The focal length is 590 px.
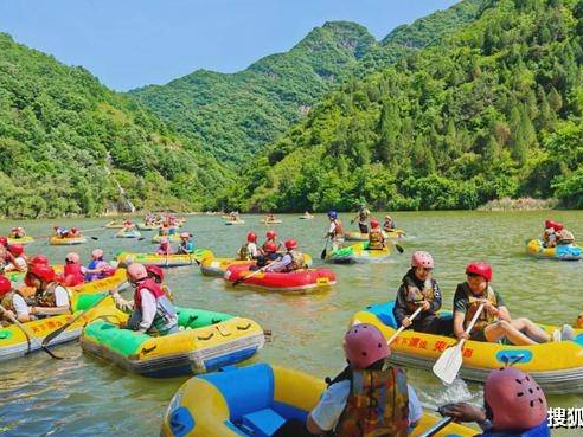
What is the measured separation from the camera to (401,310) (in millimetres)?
7805

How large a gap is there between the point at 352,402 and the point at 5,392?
5.68 m

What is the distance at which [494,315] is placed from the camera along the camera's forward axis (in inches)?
272

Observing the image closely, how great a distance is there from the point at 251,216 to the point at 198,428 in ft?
228

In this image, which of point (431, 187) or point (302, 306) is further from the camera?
point (431, 187)

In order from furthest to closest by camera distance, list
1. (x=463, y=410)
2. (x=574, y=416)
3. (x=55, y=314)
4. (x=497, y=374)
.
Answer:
1. (x=55, y=314)
2. (x=574, y=416)
3. (x=463, y=410)
4. (x=497, y=374)

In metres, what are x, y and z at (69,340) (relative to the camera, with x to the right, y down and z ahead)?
(-3.50, 1.93, 9.52)

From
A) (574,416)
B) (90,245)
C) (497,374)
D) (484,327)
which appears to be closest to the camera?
(497,374)

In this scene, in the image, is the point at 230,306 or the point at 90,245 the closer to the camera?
the point at 230,306

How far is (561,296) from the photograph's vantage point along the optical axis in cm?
1175

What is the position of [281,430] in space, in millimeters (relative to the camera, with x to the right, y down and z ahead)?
(-76, 1642, 4568)

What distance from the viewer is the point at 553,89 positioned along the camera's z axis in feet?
254

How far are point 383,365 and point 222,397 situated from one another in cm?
187

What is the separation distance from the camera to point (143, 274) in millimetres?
7902

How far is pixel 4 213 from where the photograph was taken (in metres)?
69.1

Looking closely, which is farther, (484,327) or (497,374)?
(484,327)

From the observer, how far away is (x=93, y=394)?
23.8ft

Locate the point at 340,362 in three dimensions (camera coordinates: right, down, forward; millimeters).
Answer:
(683, 2002, 8129)

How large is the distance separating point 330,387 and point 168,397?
3934mm

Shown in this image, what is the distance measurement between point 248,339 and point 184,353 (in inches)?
37.4

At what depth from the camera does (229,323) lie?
7895mm

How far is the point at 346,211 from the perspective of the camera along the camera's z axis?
7404 cm

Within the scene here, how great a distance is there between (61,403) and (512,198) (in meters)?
57.7
